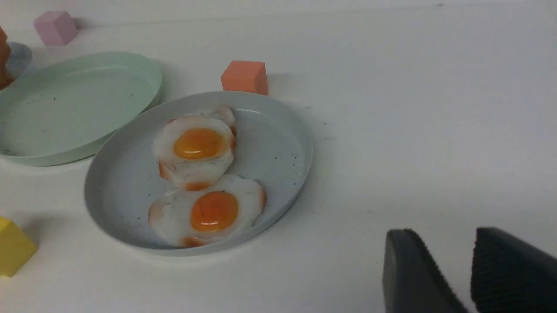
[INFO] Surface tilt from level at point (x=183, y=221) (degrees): 5
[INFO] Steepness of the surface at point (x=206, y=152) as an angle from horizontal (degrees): 18
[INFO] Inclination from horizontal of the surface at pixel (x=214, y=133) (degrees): 10
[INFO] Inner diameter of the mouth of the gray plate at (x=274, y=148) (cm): 17.9
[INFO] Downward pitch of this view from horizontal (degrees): 42
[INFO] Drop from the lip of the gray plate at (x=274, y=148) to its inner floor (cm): 1.7
